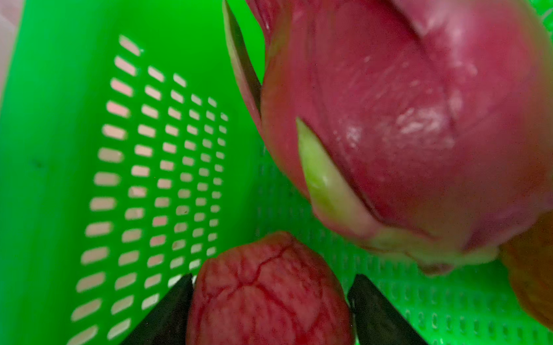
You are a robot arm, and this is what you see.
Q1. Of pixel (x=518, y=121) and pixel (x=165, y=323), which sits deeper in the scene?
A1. Pixel (x=165, y=323).

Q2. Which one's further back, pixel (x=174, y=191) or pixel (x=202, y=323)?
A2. Pixel (x=174, y=191).

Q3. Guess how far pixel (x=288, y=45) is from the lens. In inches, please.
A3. 2.4 inches.

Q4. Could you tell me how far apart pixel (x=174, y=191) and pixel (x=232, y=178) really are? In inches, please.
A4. 1.7 inches.

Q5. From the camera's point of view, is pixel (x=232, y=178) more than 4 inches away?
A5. Yes.

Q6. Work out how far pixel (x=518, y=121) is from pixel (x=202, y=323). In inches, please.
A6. 4.0 inches.

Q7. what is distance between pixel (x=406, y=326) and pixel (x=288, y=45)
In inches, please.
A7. 3.4 inches.

